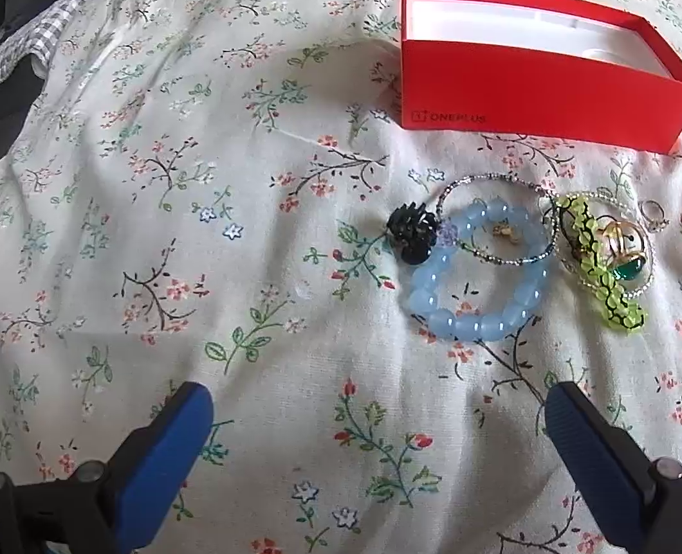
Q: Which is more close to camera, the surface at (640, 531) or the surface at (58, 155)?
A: The surface at (640, 531) is nearer.
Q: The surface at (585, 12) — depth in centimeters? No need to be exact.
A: Maybe 19 centimetres.
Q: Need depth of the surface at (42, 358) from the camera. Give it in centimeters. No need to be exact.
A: Maybe 18 centimetres.
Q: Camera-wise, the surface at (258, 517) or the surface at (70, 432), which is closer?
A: The surface at (258, 517) is closer.
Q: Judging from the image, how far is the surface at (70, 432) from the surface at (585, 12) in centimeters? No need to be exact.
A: Somewhere around 40 centimetres.
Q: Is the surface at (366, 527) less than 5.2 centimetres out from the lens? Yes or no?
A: no
